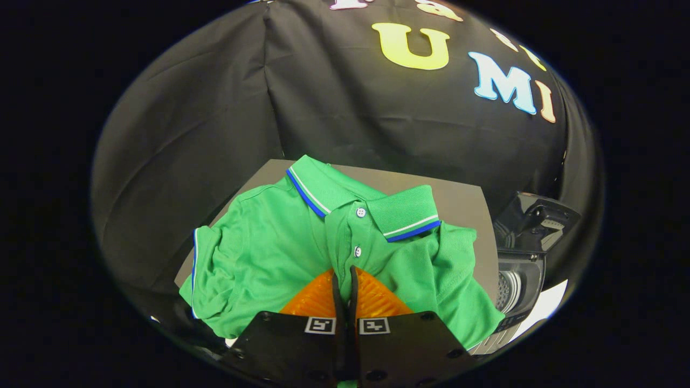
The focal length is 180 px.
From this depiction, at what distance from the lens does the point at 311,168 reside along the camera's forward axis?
0.737ft

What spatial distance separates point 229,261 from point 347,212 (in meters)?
0.148

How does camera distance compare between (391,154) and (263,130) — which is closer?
(263,130)

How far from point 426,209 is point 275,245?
0.161m

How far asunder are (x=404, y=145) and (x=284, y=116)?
1.780 ft

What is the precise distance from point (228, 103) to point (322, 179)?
602 millimetres

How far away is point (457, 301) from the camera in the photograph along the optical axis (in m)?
0.103

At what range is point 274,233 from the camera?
0.182m

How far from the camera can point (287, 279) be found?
147mm

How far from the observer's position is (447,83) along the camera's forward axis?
18.35 inches

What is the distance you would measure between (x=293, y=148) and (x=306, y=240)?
0.710 metres

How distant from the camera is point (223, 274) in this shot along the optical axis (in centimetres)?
14.1

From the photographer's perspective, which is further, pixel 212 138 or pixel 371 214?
pixel 212 138

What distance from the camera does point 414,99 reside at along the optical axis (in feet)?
1.839

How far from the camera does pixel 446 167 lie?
0.725 meters

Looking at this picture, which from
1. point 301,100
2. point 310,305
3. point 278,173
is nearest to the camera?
point 310,305

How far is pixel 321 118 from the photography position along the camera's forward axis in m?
0.674

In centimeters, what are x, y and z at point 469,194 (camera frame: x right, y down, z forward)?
(18.6, -1.2, 23.0)

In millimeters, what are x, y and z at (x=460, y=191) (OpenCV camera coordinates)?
(171, -18, 236)

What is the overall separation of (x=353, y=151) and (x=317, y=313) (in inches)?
31.13

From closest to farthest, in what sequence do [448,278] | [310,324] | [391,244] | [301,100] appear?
[310,324], [448,278], [391,244], [301,100]

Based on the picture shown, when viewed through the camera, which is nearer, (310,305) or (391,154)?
(310,305)

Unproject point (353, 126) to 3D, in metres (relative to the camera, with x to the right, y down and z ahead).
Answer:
(0.017, -0.374, 0.703)
